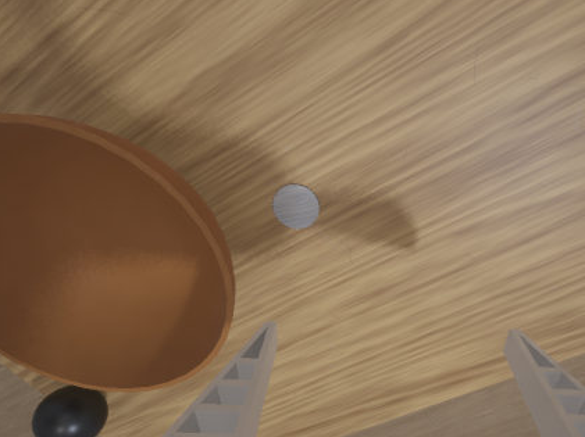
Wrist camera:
**Does the robot need to move its hand up or down, as its camera sees things, to point at the ball?**
Down

**Does the robot need to move its hand up or down, as its camera sees things, to point at the coin?**
Up

**Does the robot need to move its hand up or down, as its camera sees things, to point at point 575,167?**
Up

**Does the robot need to move its hand up or down, as its camera sees things, to point at point 441,150?**
Up

**Report the horizontal and vertical correction that brings the gripper in line with the bowl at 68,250.**
175 mm left, 4 mm up

